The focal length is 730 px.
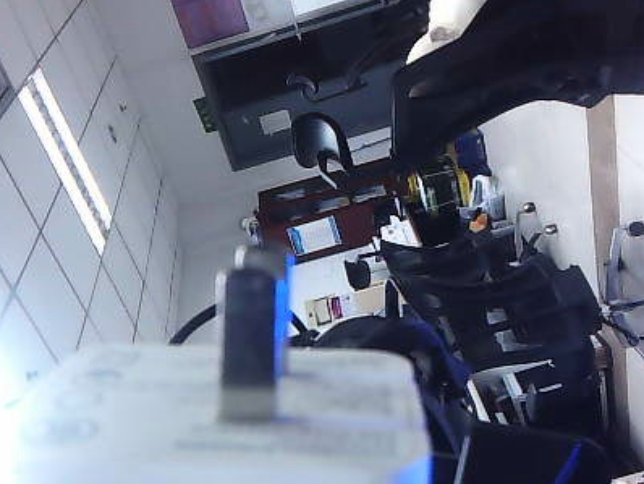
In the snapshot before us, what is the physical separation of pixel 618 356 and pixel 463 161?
8.615 feet

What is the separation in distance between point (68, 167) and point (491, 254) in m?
2.742

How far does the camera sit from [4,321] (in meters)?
3.404

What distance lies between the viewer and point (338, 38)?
6464 mm

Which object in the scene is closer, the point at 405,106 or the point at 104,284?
the point at 405,106

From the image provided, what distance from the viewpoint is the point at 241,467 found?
0.073 metres

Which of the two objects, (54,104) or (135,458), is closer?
(135,458)

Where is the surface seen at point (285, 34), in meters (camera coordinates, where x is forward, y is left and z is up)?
(6.350, 0.313, 1.770)

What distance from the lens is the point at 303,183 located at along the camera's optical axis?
679.0 cm

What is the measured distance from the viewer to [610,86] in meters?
1.939

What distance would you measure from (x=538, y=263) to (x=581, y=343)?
1.406 feet

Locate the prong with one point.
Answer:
(251, 331)

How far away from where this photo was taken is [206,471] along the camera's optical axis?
0.073 m

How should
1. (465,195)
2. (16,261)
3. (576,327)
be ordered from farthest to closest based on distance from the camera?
(465,195) > (16,261) > (576,327)

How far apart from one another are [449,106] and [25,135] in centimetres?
312.0

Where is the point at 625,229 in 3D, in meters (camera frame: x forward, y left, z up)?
(3.265, -1.326, 0.055)

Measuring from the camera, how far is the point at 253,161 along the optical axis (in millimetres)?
6693

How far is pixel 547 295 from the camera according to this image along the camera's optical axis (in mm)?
3346
